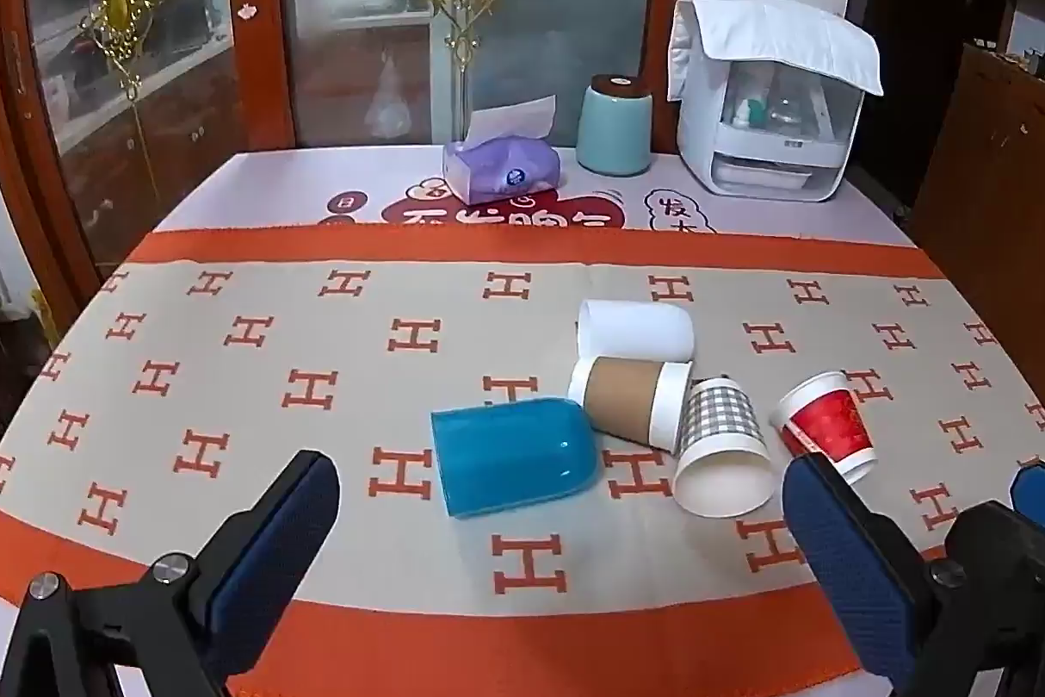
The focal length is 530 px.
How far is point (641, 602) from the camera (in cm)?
29.3
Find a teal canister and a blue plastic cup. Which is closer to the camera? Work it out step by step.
Teal canister: at (615, 128), depth ≈ 71.6 cm
Blue plastic cup: at (512, 456), depth ≈ 32.5 cm
Depths: 32.5 < 71.6
Answer: blue plastic cup
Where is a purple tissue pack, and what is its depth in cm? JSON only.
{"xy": [502, 167], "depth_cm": 65.8}
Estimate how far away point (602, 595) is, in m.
0.296
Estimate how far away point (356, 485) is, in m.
0.344
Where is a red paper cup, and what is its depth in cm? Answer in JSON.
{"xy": [829, 426], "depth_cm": 33.9}
